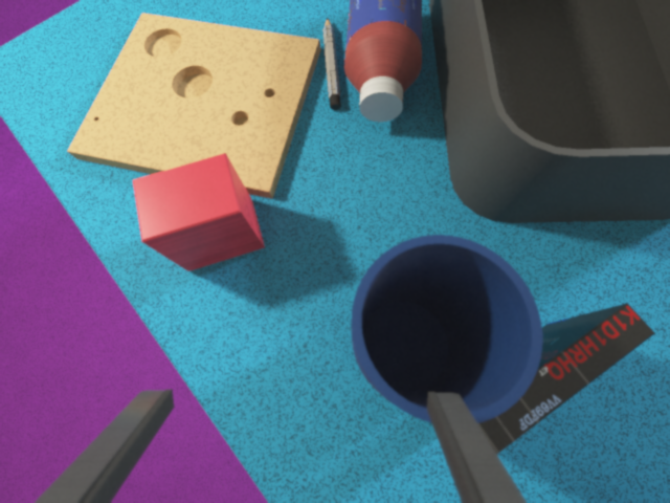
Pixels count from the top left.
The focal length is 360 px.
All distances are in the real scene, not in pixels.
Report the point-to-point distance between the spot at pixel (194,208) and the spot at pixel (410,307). 0.144 metres.
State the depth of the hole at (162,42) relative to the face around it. 0.006 metres.
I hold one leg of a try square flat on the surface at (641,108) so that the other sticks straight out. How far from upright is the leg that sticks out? 0 degrees.
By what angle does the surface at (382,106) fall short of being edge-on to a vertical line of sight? 0 degrees.
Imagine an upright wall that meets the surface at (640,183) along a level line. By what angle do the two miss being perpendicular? 90 degrees.
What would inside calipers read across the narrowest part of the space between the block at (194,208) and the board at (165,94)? 0.004 metres.
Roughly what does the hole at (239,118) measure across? 0.014 metres.
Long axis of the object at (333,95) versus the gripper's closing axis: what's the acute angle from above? 85 degrees.
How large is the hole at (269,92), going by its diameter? 0.009 metres.
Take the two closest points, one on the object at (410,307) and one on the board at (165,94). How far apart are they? 0.106 metres.
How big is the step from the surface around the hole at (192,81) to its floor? 0.009 metres.
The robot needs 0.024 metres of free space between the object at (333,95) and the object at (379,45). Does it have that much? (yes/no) No.
